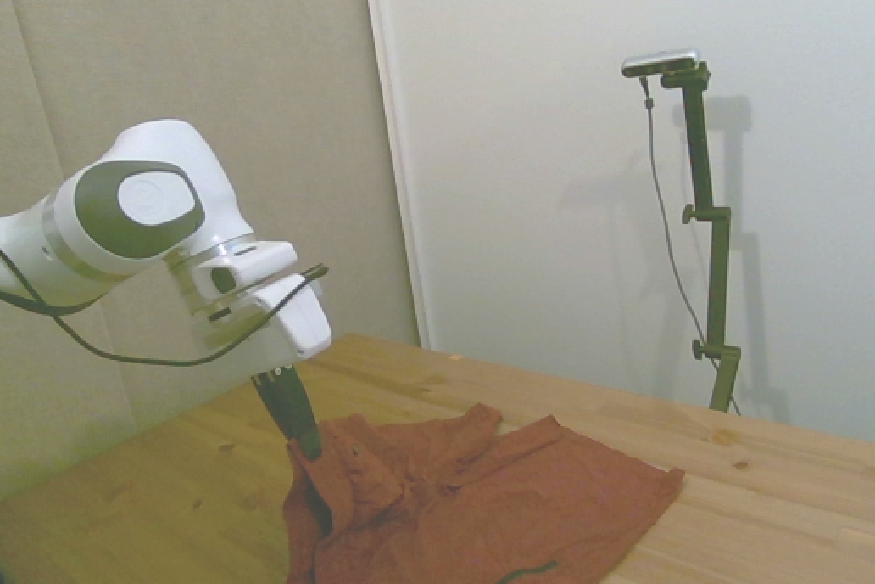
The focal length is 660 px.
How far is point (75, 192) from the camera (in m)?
0.514
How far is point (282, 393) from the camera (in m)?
0.635
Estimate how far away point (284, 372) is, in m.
0.633
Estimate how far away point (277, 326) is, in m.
0.584
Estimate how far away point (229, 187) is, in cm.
63.4
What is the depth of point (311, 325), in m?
0.581
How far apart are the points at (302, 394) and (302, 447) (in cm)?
5.1
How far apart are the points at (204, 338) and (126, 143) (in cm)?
21.5
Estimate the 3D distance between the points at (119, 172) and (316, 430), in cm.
30.1
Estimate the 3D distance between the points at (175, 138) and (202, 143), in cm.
2.8
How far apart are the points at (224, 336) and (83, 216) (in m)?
0.195
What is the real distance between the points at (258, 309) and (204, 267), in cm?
6.1
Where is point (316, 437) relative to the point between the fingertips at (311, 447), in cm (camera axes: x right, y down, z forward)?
0.6, -1.1, -0.4
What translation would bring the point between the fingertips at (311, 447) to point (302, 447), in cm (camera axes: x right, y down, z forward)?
-0.5, -0.4, -1.3
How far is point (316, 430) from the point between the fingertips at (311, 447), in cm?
1.9
